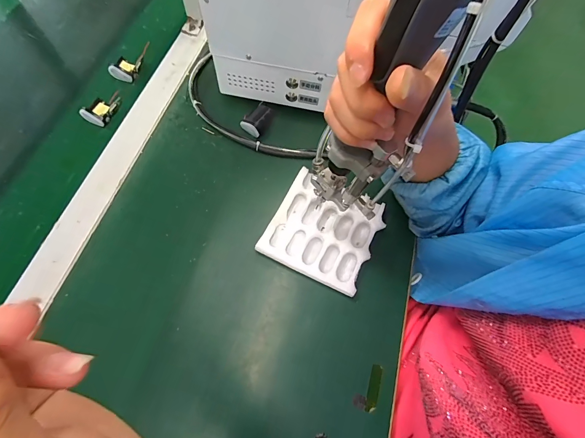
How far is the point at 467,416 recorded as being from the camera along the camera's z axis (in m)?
0.234

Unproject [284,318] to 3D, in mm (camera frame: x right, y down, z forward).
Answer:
(-9, 118, 372)

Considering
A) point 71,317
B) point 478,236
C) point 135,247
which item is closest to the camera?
point 478,236

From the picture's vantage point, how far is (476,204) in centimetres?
34.3

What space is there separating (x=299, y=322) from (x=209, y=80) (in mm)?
391

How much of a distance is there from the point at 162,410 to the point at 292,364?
0.139 metres

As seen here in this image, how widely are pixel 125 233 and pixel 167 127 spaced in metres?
0.176

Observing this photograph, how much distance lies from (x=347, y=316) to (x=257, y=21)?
14.38 inches

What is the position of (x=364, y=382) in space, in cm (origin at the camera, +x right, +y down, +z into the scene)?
(7.8, 17.8, 34.4)

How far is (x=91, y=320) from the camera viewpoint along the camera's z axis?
338mm

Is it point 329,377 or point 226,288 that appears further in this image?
point 226,288

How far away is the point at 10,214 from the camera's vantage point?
41.9cm

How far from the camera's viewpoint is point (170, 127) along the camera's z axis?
0.481m

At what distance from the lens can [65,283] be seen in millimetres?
376

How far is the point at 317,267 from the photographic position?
382 mm

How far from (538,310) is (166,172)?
1.440 ft

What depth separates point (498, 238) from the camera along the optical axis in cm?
27.7

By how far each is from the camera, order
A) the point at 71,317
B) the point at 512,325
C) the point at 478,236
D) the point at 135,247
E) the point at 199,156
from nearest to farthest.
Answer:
the point at 512,325
the point at 478,236
the point at 71,317
the point at 135,247
the point at 199,156

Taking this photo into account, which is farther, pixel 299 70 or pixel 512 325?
pixel 299 70

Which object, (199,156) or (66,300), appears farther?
(199,156)

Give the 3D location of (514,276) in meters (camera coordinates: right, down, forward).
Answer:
(0.167, 0.043, 0.237)

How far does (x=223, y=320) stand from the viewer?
37.1 centimetres

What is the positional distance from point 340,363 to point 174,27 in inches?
24.35
